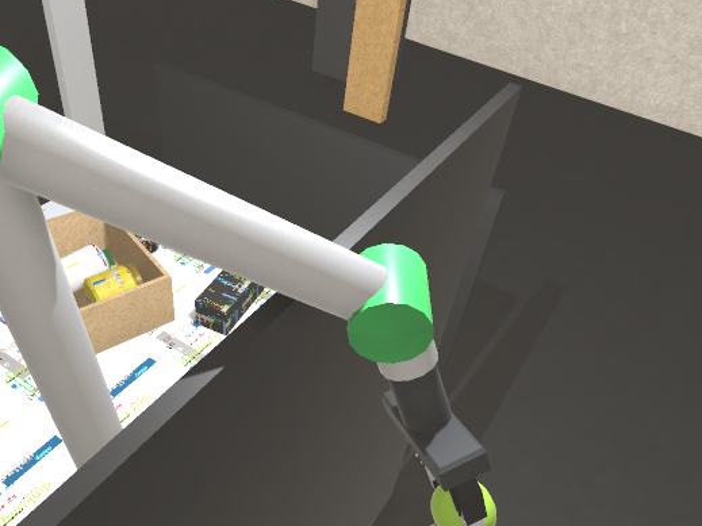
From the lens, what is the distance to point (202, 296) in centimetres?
124.3

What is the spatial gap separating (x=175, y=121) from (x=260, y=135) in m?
0.30

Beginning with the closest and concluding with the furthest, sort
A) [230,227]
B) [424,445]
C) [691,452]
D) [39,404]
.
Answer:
1. [230,227]
2. [424,445]
3. [39,404]
4. [691,452]

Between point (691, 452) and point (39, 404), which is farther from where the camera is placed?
point (691, 452)

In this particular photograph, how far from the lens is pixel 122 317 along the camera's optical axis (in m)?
1.17

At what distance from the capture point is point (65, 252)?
4.436ft

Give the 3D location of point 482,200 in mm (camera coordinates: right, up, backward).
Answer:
(221, 104, -1099)

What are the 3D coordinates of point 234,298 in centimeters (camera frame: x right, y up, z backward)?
(-23.5, -7.1, -125.2)

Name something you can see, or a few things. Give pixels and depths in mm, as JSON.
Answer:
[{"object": "can", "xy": [84, 265], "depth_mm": 1244}, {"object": "box", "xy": [225, 302], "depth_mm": 1239}]

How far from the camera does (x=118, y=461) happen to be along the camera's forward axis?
0.41 m

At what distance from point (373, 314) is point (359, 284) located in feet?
0.10

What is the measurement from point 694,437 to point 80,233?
191.2 cm

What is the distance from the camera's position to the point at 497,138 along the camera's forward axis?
998mm

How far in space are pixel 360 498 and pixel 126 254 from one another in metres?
0.73

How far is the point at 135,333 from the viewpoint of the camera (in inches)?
48.03

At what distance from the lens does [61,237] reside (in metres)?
1.33

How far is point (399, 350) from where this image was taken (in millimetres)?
574
